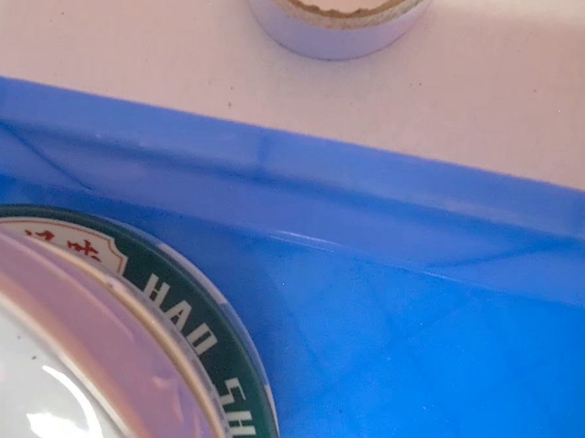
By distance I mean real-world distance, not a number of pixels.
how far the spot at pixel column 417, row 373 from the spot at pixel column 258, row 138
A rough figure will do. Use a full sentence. The distance from the spot at pixel column 417, row 373 to the spot at pixel column 258, row 138 is 5 inches.
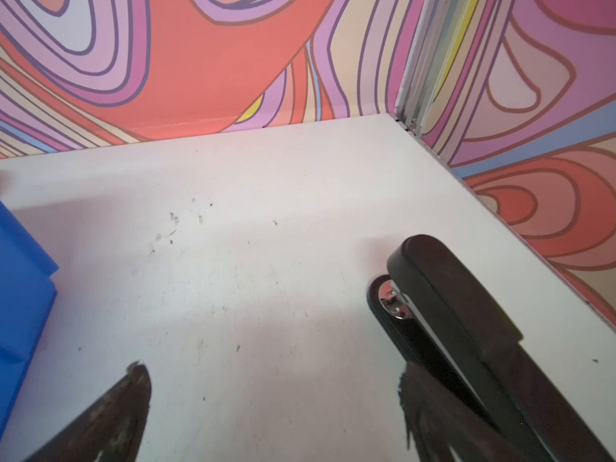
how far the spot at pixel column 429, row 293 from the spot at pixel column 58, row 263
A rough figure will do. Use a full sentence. The distance from the spot at pixel column 429, row 293 to the spot at pixel column 58, row 263 is 11 inches.
